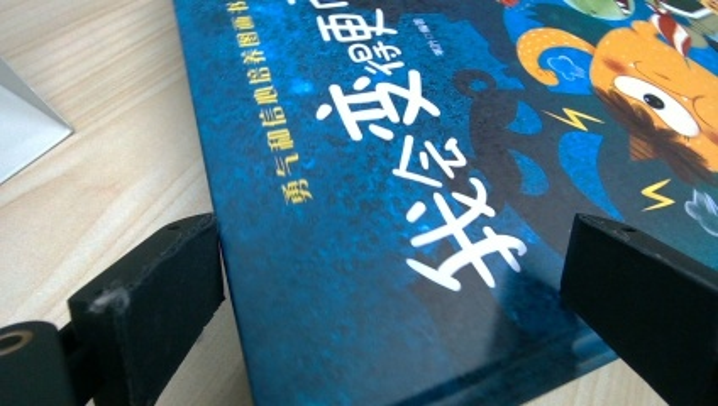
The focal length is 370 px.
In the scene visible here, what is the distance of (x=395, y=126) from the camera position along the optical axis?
11.4cm

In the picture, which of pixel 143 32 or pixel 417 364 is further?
pixel 143 32

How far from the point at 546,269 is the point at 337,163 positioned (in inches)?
2.40

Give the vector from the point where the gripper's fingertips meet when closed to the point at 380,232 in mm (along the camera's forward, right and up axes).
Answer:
(-21, -4, 0)

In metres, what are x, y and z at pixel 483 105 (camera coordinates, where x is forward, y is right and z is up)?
(0.127, 0.043, 0.034)

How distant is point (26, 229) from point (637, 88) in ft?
0.768

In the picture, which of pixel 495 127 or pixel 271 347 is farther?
pixel 495 127

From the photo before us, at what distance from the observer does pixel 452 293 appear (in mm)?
86

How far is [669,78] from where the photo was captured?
158 mm

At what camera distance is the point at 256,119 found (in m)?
0.108

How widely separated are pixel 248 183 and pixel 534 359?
8.1 cm

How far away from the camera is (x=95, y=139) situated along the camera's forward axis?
0.143 meters

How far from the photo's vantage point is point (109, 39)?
0.556 ft

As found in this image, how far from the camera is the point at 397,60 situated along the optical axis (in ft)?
0.449

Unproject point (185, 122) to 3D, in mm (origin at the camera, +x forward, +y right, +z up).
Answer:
(155, -73, 34)

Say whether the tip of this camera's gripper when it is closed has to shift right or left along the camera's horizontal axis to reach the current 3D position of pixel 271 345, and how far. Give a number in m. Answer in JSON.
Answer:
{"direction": "left", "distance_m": 0.028}

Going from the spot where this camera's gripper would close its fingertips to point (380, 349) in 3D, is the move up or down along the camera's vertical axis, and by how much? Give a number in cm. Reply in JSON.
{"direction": "down", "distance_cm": 2.4}

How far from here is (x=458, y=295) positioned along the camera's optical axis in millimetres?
86

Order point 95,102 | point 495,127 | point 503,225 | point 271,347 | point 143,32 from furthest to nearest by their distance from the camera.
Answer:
point 143,32, point 95,102, point 495,127, point 503,225, point 271,347

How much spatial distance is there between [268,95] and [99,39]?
0.114 metres

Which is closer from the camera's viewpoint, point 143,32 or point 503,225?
point 503,225

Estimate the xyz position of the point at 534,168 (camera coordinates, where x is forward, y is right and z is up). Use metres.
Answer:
(0.110, 0.053, 0.011)

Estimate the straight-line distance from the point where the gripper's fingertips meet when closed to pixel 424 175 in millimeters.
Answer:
20

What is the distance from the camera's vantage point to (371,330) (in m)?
0.080

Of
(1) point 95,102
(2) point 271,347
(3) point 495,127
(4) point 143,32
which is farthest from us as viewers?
(4) point 143,32

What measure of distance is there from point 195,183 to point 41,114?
67 millimetres

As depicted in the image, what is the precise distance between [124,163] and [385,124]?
103 mm
